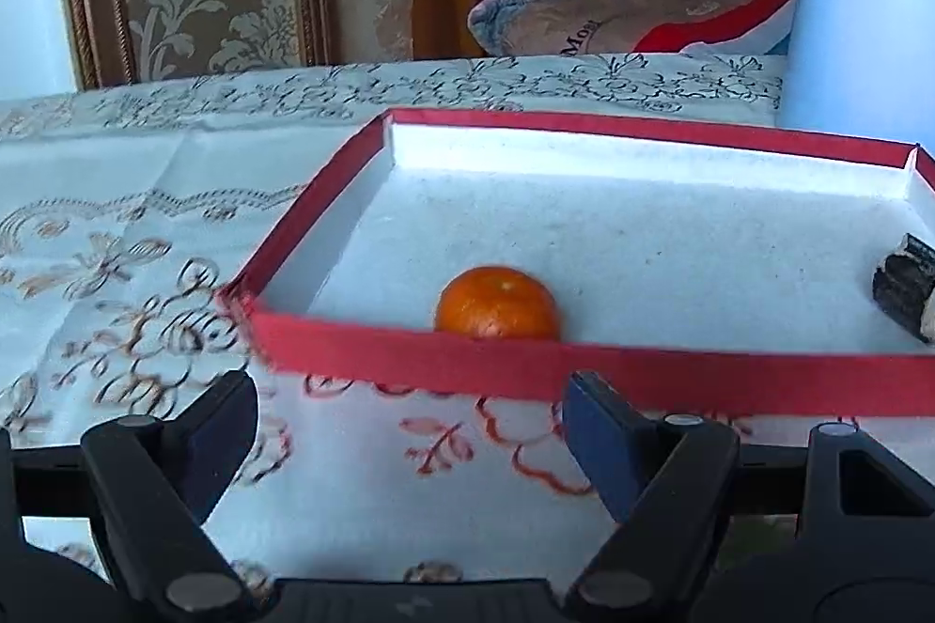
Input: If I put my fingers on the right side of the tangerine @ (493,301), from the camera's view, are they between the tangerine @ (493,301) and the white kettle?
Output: yes
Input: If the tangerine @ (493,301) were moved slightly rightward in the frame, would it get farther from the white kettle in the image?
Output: no
